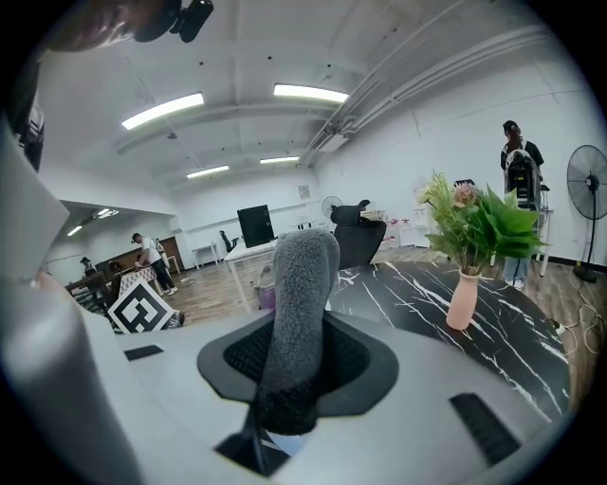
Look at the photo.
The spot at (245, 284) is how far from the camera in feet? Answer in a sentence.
The estimated depth of the spot at (245, 284) from the camera is 8.5 feet.
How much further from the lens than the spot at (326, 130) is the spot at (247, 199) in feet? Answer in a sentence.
Along the optical axis, the spot at (247, 199) is offset behind the spot at (326, 130) by 5.5 feet.
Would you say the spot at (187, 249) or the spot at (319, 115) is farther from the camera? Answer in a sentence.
Of the spot at (187, 249) and the spot at (319, 115), the camera is farther from the spot at (187, 249).
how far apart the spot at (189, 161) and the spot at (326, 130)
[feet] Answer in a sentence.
From the spot at (189, 161) to the spot at (326, 130) it is 13.0 feet.
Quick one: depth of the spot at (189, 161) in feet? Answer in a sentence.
Seen from the camera, the spot at (189, 161) lies at a depth of 10.5 feet.
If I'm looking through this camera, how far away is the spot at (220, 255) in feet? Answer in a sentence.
The camera's distance to the spot at (220, 255) comes out to 15.6 feet.
